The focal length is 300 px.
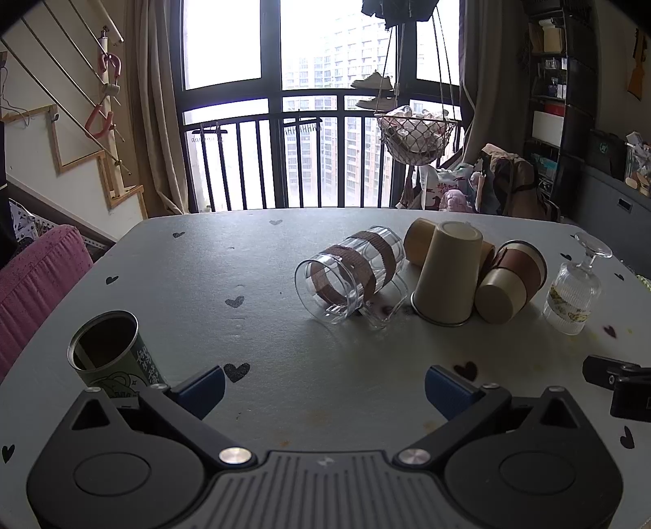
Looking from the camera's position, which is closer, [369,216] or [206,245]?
[206,245]

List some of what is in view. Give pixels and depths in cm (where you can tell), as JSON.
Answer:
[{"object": "tan cup", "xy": [419, 240], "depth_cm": 40.5}, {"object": "brown-sleeved cup", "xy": [511, 281], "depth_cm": 30.0}, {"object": "clear glass mug", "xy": [350, 277]}, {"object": "ribbed stemmed glass", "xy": [574, 289]}, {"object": "pink sofa", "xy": [33, 277]}, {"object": "grey table", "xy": [244, 265], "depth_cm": 44.2}]

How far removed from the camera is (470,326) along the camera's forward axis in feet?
1.075

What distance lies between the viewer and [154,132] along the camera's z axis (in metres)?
1.514

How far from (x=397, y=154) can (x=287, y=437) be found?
134.9 centimetres

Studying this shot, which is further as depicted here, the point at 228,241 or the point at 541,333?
the point at 228,241

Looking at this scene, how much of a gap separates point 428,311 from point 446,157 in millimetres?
1888

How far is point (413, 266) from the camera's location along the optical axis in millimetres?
435

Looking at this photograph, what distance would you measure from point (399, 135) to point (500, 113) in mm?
975

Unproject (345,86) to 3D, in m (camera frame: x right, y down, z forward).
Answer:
(0.130, -1.324, 1.582)

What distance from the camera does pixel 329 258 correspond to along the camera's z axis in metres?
0.306

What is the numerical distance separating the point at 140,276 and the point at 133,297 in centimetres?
5.8

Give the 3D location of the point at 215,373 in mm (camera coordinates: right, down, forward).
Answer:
(-47, 34, 123)

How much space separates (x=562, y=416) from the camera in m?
0.068

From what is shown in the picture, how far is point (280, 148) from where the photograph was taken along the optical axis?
182.7 centimetres

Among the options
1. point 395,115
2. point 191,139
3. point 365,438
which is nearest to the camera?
point 365,438

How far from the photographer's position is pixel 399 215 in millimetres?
603

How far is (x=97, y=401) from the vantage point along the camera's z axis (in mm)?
71
